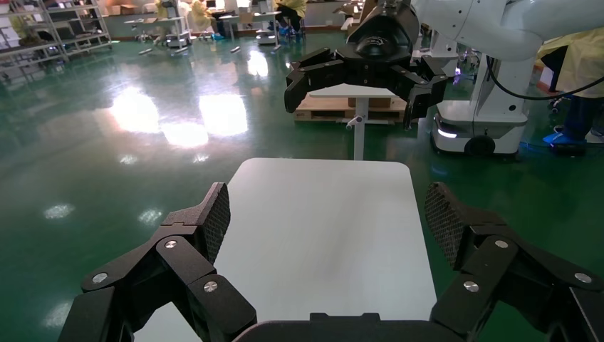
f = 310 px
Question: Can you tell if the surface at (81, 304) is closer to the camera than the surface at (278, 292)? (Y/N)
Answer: Y.

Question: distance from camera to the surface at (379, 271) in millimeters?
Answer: It's 670 millimetres away.

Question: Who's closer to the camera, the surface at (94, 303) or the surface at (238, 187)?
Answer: Pretty sure it's the surface at (94, 303).

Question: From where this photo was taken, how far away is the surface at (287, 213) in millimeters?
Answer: Looks like 818 millimetres.

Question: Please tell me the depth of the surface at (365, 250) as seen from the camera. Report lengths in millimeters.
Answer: Close to 719 millimetres.

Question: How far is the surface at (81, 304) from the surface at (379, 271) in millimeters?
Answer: Around 653 millimetres, point to point.

